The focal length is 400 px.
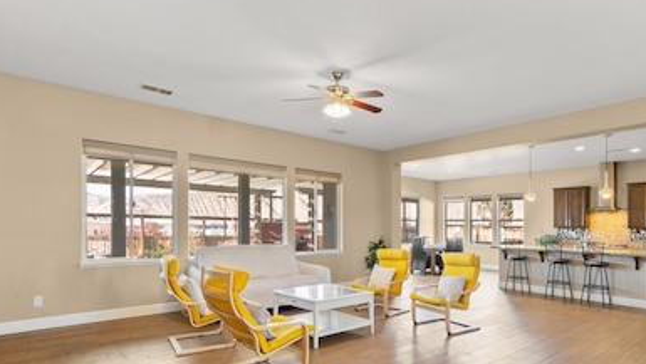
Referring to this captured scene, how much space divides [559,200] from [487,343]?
7.03 metres

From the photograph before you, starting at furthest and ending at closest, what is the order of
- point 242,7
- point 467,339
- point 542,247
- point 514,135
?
point 542,247 > point 514,135 > point 467,339 > point 242,7

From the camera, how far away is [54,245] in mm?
5249

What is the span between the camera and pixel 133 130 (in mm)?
5863

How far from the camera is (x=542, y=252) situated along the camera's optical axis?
7119 millimetres

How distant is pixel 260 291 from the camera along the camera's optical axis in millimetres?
5404

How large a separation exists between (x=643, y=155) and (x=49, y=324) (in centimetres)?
1067

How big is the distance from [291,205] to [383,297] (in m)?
2.51

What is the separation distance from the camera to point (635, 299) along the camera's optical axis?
5838 millimetres

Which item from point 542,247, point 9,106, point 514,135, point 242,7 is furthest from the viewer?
point 542,247

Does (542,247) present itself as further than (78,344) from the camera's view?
Yes

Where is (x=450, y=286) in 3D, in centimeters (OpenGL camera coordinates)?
(158, -129, -465)

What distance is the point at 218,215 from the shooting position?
22.1 feet

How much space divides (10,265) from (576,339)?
258 inches

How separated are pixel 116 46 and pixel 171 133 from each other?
2.09m

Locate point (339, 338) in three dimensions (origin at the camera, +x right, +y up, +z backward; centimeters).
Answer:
(22, -180, -442)

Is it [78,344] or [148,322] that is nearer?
[78,344]

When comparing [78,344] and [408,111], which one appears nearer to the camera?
[78,344]

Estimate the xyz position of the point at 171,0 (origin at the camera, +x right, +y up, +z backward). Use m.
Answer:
(-1.08, 1.31, -3.28)

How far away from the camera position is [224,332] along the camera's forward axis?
4729mm

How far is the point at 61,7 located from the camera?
3.51 meters

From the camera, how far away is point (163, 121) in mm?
6093

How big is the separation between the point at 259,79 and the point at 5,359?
3698 millimetres
